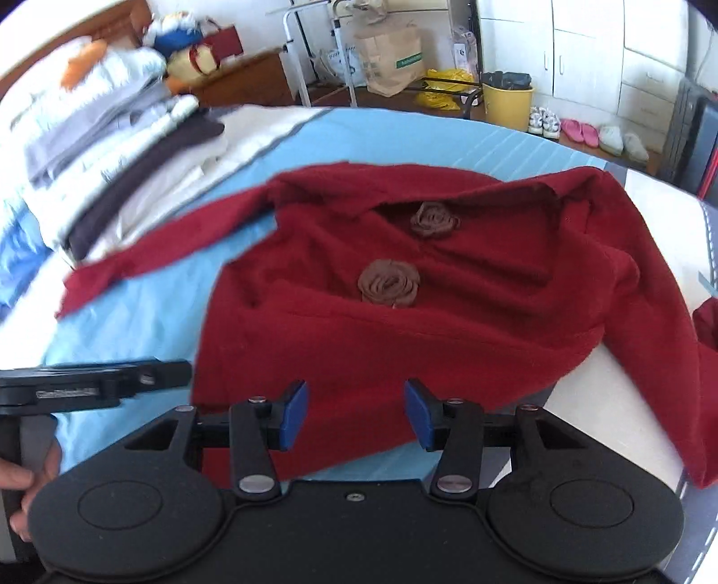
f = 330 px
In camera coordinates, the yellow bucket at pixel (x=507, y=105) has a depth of 106 cm.
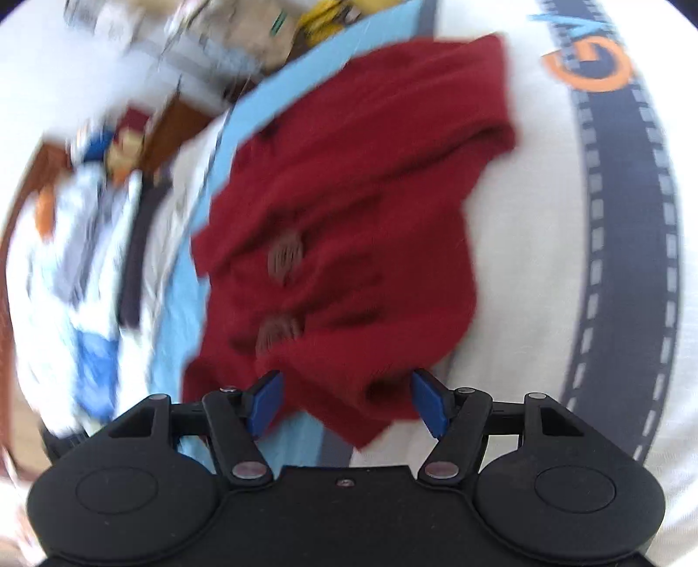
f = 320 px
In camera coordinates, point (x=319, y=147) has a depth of 29 cm.
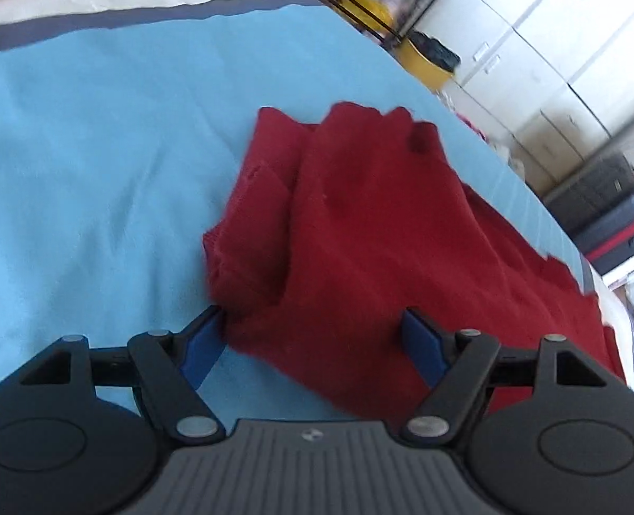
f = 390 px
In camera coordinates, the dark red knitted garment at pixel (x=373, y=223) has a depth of 19 cm.
